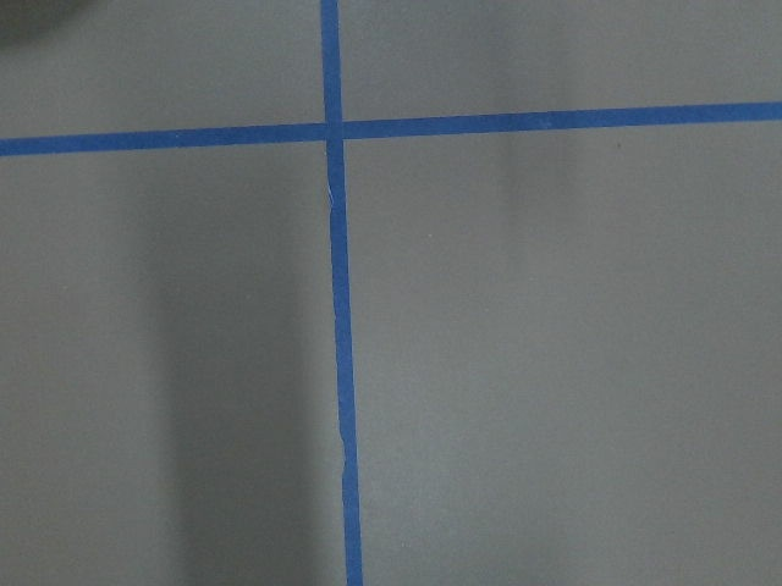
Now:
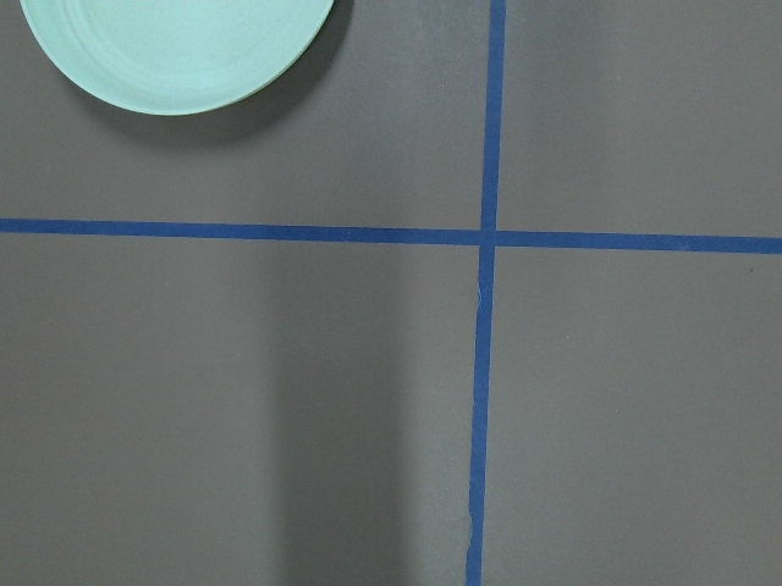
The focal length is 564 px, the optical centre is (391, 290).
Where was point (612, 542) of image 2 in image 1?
[493, 450]
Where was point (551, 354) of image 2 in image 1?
[414, 256]
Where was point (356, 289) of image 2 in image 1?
[192, 202]
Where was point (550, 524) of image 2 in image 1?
[427, 438]
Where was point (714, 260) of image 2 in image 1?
[578, 138]
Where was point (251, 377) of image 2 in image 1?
[84, 312]
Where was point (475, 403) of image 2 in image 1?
[337, 317]
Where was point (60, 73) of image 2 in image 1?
out of view
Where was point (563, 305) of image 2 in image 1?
[423, 201]
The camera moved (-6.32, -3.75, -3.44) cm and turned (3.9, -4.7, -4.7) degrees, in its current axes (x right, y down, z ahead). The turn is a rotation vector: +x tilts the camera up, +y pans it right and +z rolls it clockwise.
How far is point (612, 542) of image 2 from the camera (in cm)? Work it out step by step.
Same point in image 1: (493, 450)
Lens distortion: small
With the camera's turn undone = (493, 450) rotated by (-3.9, 4.7, 4.7) degrees = (529, 506)
Parallax in x = 529 - 612 = -83 px
Pixels from centre = 529 - 391 = 138 px
Depth = (focal length × move right - pixels from centre × move ahead) / parallax = (564 × (-6.32) - 138 × (-3.44)) / (-83) = (-3564.48 - (-474.72)) / (-83) = -3089.76 / (-83) = 37.2 cm
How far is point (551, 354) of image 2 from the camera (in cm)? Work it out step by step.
Same point in image 1: (414, 256)
Lens distortion: small
With the camera's turn undone = (414, 256) rotated by (-3.9, 4.7, 4.7) degrees = (462, 298)
Parallax in x = 462 - 551 = -89 px
Pixels from centre = 462 - 391 = 71 px
Depth = (focal length × move right - pixels from centre × move ahead) / parallax = (564 × (-6.32) - 71 × (-3.44)) / (-89) = (-3564.48 - (-244.24)) / (-89) = -3320.24 / (-89) = 37.3 cm
